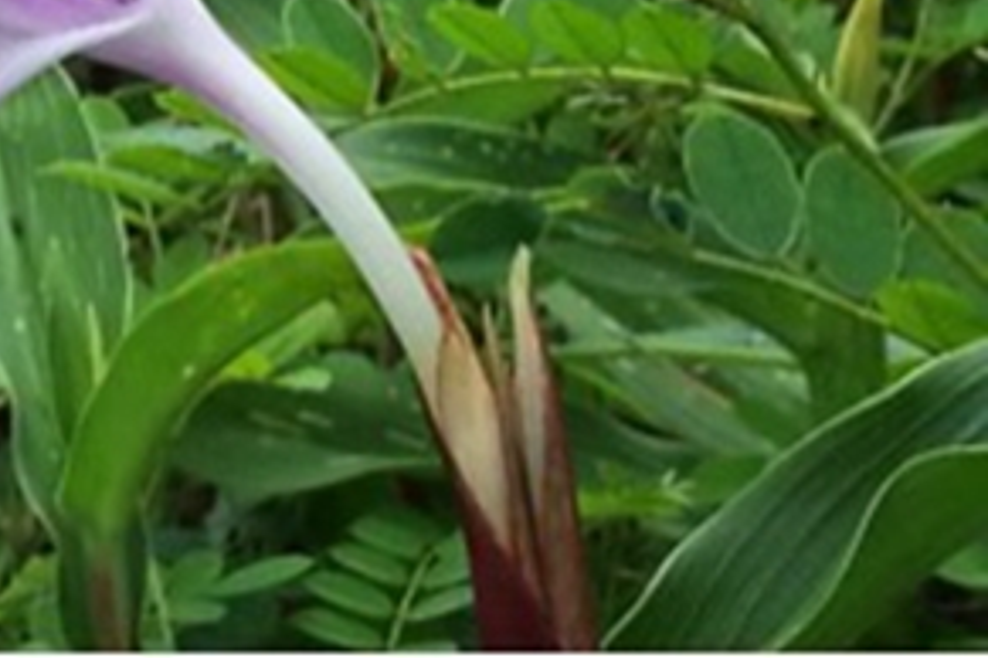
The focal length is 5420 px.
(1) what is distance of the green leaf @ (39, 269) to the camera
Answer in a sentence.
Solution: Relative to the camera, the green leaf @ (39, 269) sits at a depth of 30.2 cm.
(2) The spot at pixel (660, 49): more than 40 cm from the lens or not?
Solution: No
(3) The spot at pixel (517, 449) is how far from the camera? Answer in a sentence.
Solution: The depth at the spot at pixel (517, 449) is 24.8 cm.
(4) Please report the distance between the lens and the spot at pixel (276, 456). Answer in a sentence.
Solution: The range from the camera to the spot at pixel (276, 456) is 31.3 cm.
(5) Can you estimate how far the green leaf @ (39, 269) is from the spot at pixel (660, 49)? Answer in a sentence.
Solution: Measured point to point, the spot at pixel (660, 49) and the green leaf @ (39, 269) are 4.2 cm apart.
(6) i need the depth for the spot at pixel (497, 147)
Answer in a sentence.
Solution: In camera coordinates, the spot at pixel (497, 147) has a depth of 29.5 cm.
